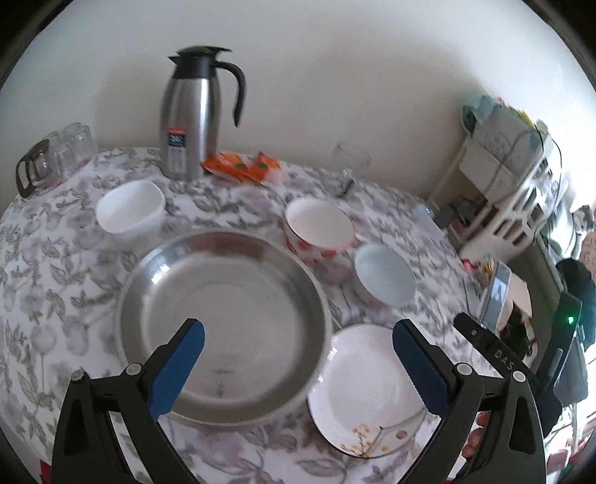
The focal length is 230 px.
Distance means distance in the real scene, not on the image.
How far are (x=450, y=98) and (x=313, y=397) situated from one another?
2.598 ft

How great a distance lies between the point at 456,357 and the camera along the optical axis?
0.317 metres

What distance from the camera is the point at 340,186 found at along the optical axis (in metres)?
0.481

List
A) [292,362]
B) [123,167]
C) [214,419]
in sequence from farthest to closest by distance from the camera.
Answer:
[123,167] > [292,362] > [214,419]

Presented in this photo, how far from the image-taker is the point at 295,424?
0.688 ft

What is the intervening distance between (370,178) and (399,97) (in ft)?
0.888

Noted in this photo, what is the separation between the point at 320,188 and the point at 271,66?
0.326 meters

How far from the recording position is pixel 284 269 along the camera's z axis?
11.23 inches

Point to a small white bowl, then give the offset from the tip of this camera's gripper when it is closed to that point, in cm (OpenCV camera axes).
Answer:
(130, 212), offset (-28.7, -11.0, 18.4)

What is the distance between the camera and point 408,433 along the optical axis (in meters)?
0.205

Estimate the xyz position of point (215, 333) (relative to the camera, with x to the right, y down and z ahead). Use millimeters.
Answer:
(-91, 86, 232)

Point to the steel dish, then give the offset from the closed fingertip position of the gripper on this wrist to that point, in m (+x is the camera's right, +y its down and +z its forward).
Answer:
(224, 320), offset (-0.083, 0.039, 0.114)

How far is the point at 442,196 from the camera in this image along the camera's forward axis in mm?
681

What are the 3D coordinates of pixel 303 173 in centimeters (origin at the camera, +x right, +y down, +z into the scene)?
(1.5, -20.6, 54.1)

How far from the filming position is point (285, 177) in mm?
506

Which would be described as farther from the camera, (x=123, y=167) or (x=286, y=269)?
(x=123, y=167)

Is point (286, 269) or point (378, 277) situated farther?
point (378, 277)

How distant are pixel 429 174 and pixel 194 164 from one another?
0.705 metres

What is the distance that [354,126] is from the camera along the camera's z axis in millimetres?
524
